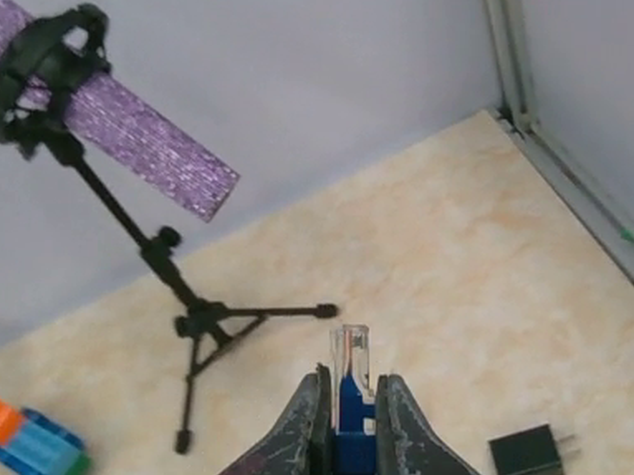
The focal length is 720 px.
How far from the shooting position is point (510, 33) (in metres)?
0.74

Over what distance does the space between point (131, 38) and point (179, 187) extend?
29.7cm

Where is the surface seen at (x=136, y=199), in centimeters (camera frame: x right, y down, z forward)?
(-18.9, -3.9, 78.0)

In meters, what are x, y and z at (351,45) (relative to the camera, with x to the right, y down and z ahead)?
(0.037, -0.193, 0.738)

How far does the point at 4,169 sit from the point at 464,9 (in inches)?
19.11

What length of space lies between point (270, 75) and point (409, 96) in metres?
0.16

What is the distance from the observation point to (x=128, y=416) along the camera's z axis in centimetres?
70.3

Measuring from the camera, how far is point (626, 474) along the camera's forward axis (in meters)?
0.49

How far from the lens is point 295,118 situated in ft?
2.54

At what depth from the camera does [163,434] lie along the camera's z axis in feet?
2.21

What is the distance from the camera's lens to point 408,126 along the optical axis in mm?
820

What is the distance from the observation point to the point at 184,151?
1.420ft

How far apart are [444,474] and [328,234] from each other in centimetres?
68.2

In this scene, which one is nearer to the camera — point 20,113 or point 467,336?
point 20,113

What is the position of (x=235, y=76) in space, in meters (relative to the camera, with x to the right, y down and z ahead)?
(-0.078, -0.157, 0.725)

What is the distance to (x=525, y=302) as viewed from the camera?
2.044 ft

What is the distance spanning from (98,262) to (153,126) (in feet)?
1.39

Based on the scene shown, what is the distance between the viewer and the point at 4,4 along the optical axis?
42.6 cm

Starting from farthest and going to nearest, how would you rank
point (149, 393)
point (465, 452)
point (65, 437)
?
point (149, 393), point (65, 437), point (465, 452)

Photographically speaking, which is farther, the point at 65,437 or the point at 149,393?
the point at 149,393

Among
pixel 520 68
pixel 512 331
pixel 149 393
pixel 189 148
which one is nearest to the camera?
pixel 189 148

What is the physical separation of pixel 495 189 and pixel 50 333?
0.52 m

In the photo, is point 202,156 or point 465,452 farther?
point 465,452
